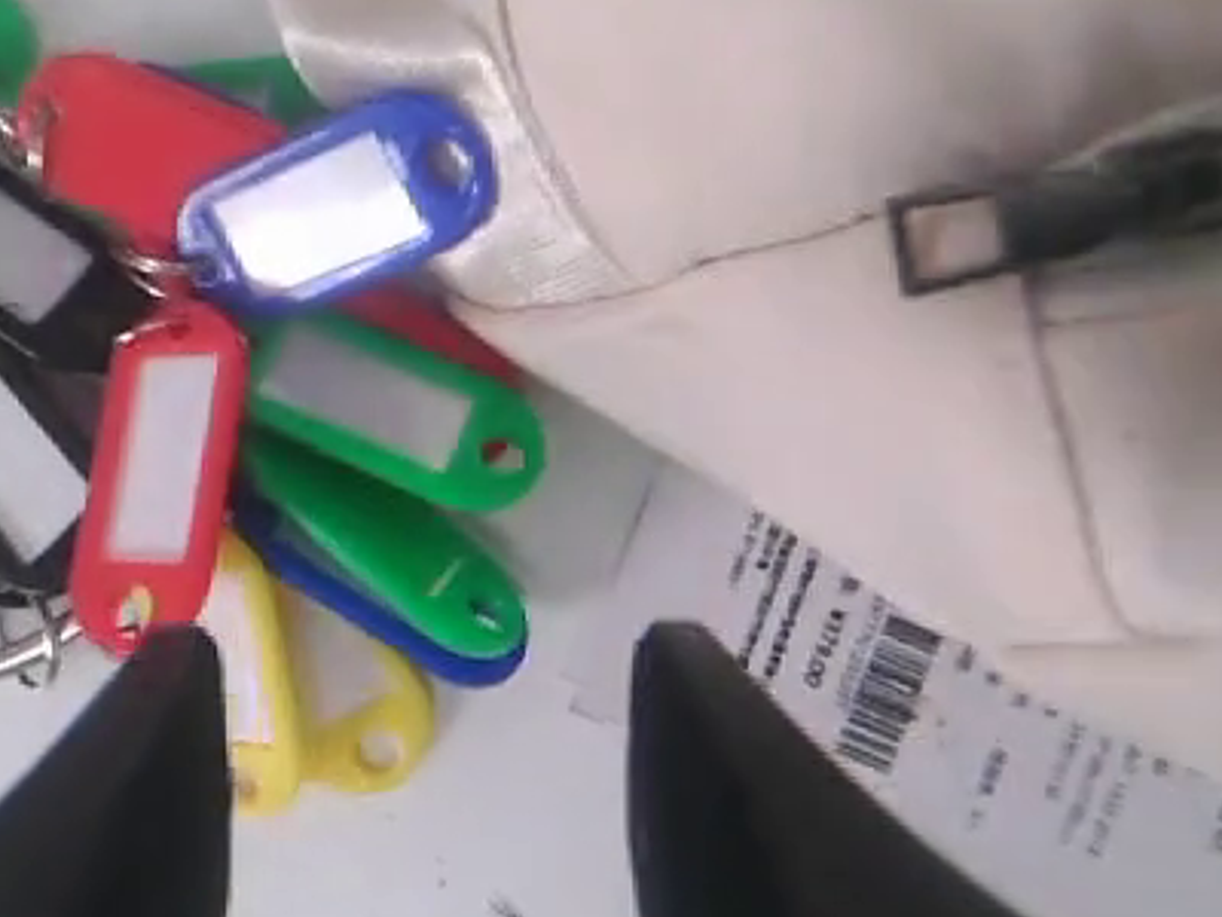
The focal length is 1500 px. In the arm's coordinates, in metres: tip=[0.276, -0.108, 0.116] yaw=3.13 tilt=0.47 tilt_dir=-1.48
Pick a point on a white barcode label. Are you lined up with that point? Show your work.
White barcode label: pixel (881, 704)
Where the gripper would land: (448, 636)
Gap right in the picture ≈ 0.061 m
Gap up in the picture ≈ -0.009 m
Picture right, in the arm's axes = (cos(yaw), sin(yaw)) = (cos(3.13), sin(3.13)) = (-1.000, 0.012)
Picture up, in the arm's axes = (-sin(yaw), cos(yaw)) = (-0.012, -1.000)
Move = gap right × picture right + gap up × picture up = 0.061 × (-1.000, 0.012) + (-0.009) × (-0.012, -1.000) = (-0.061, 0.010) m
New position = tip + move = (0.276, -0.108) + (-0.061, 0.010) = (0.215, -0.098) m
Distance to move = √((-0.061)² + 0.010²) = 0.062 m
Lined up (within 0.02 m)? 0.062 ≥ 0.02, so no
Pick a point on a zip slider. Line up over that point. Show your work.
Zip slider: pixel (1199, 178)
Where the gripper would land: (448, 636)
Gap right in the picture ≈ 0.071 m
Gap up in the picture ≈ 0.050 m
Picture right, in the arm's axes = (cos(yaw), sin(yaw)) = (cos(3.13), sin(3.13)) = (-1.000, 0.012)
Picture up, in the arm's axes = (-sin(yaw), cos(yaw)) = (-0.012, -1.000)
Move = gap right × picture right + gap up × picture up = 0.071 × (-1.000, 0.012) + 0.050 × (-0.012, -1.000) = (-0.072, -0.049) m
New position = tip + move = (0.276, -0.108) + (-0.072, -0.049) = (0.204, -0.157) m
Distance to move = √((-0.072)² + (-0.049)²) = 0.087 m
Lined up already (within 0.02 m)? 0.087 ≥ 0.02, so no
